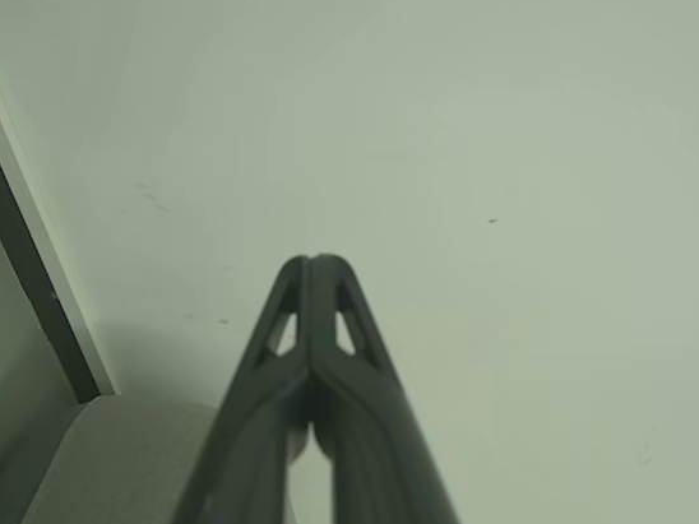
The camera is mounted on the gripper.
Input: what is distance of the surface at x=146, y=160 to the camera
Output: 642mm
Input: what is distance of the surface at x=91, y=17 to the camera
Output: 558mm
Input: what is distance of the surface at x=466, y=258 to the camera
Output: 728mm
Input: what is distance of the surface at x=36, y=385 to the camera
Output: 821mm
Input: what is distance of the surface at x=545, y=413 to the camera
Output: 805mm
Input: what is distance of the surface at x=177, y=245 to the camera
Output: 702mm
